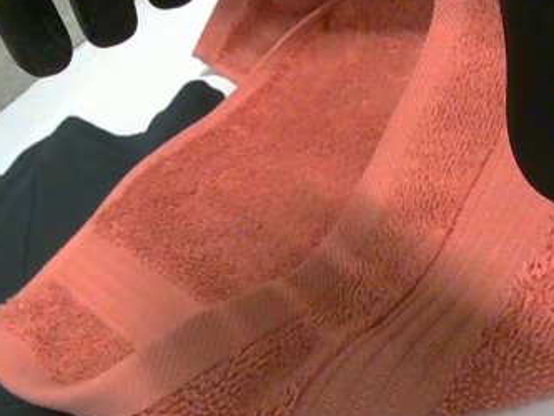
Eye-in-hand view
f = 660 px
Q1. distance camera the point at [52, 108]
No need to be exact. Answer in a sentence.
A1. The estimated depth of the point at [52, 108] from the camera is 60 centimeters.

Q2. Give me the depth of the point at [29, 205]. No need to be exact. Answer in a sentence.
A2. In this image, the depth of the point at [29, 205] is roughly 36 centimeters.

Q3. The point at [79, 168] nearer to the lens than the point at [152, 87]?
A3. Yes.

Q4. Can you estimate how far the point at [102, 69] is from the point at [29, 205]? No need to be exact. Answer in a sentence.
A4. The straight-line distance between the point at [29, 205] and the point at [102, 69] is 27 centimeters.

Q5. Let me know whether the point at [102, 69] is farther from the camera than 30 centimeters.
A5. Yes.

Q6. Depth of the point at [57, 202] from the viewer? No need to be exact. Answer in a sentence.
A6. The distance between the camera and the point at [57, 202] comes out to 36 centimeters.

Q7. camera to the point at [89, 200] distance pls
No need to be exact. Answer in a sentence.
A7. The distance from the camera to the point at [89, 200] is 35 centimeters.

